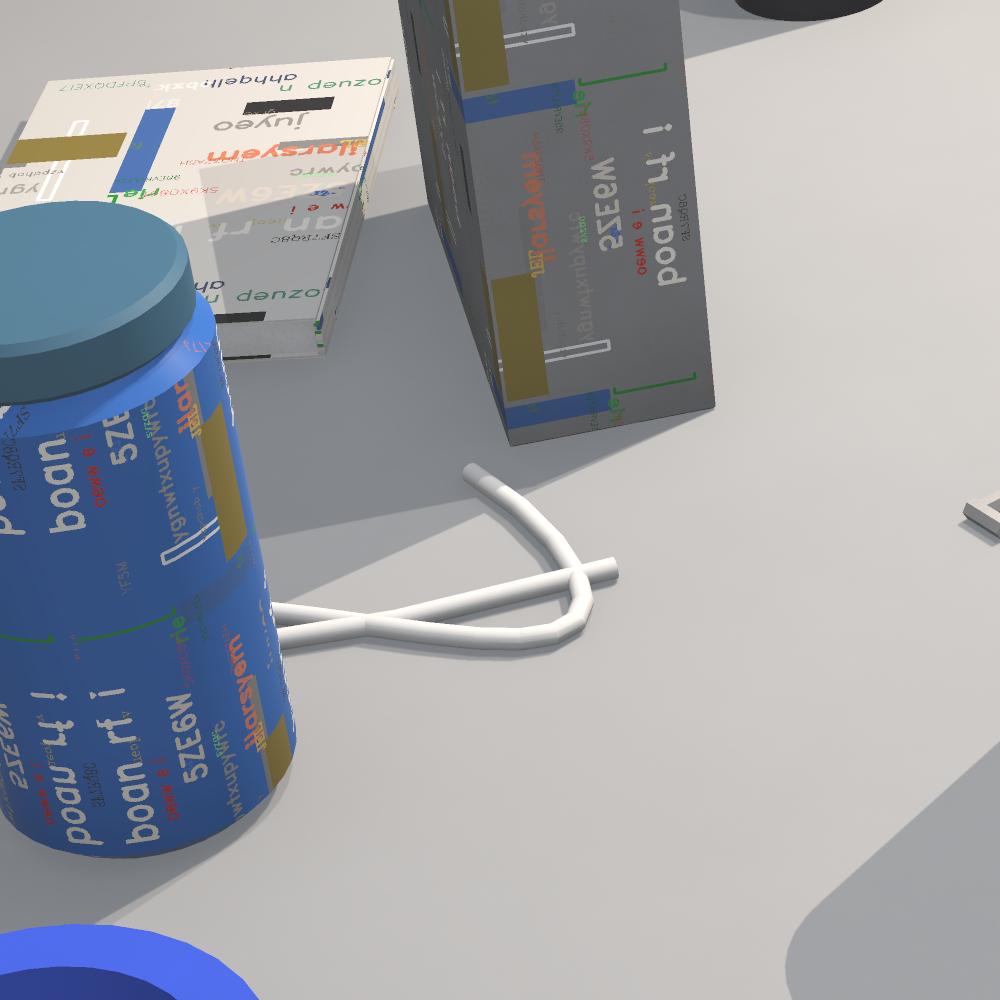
How far away does the book at (228, 180) sit from the point where this was shot? It's 94.8 centimetres away.
I want to know how far the spot at pixel (473, 251) is from the camera. Roughly 81.0 centimetres from the viewpoint.
How much more distant from the viewpoint is the spot at pixel (426, 227) than the spot at pixel (6, 731)? About 27.0 centimetres.
What's the as-the-crow-flies distance from the spot at pixel (486, 601) to the book at (228, 180)? ~25.6 centimetres
If I'm looking through this camera, how far away is the spot at pixel (486, 601)? That's 74.6 centimetres.
